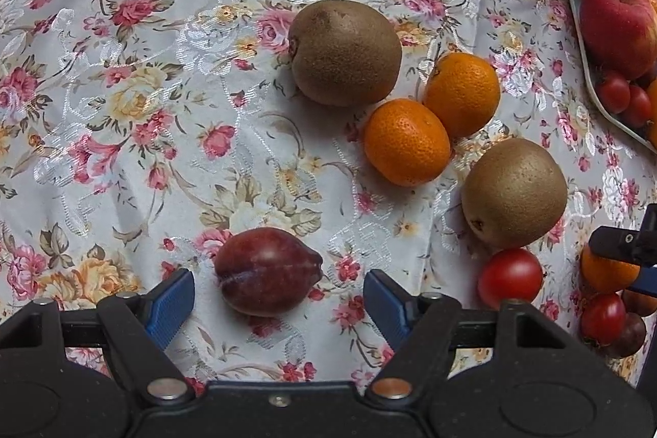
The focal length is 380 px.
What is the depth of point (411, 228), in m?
0.177
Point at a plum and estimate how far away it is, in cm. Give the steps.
Pixel: (268, 271)
Opposite edges: (226, 240), (300, 301)
Size in the image = sqrt((300 - 226)^2 + (301 - 240)^2) = 96 px
Real size ≈ 3.7 cm
Distance = focal length * real size / size in the image = 380 * 3.7 / 96 = 14.6 cm
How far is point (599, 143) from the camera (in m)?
0.210
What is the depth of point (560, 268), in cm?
18.5
